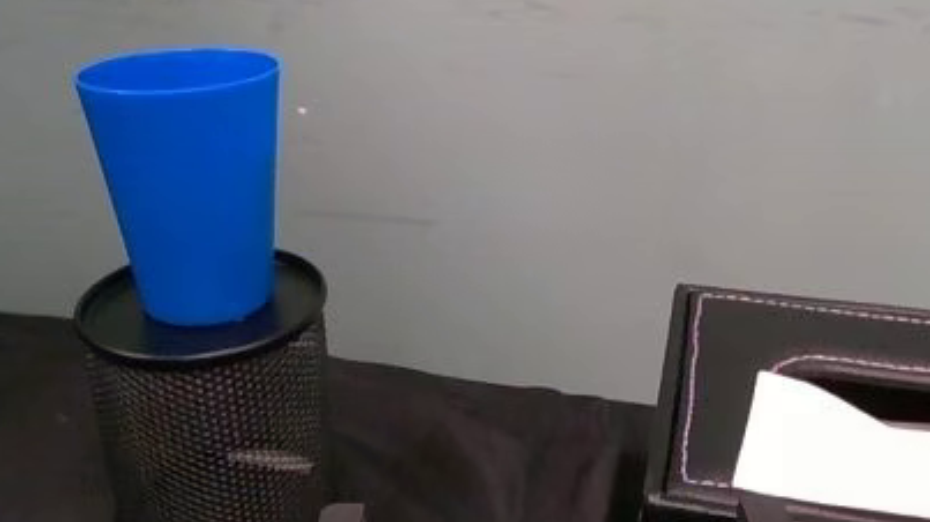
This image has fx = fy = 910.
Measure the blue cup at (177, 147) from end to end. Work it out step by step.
True span: about 9.7 cm
Edge pixels: (177, 51), (177, 324)
Apparent span = 324 - 51 = 273 px
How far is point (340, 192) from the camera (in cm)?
76.7
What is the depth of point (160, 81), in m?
0.32
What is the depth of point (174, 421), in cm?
28.7
